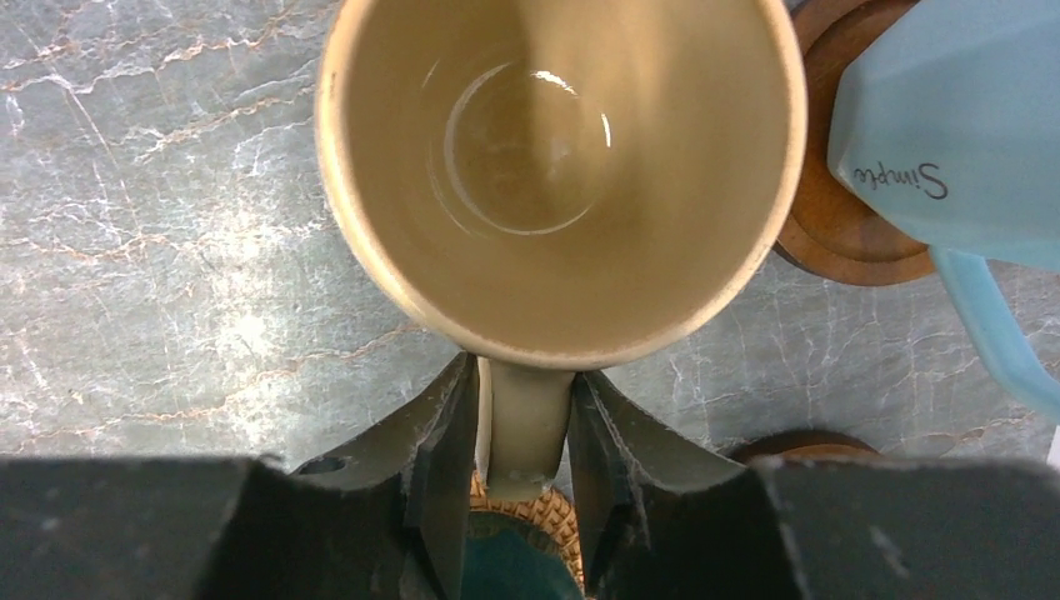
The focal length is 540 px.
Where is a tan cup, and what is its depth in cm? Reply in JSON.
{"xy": [561, 136], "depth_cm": 16.4}
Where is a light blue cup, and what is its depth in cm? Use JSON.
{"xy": [944, 144], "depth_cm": 12.8}
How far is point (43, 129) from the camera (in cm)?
17.0
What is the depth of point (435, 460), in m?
0.085
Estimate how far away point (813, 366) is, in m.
0.216
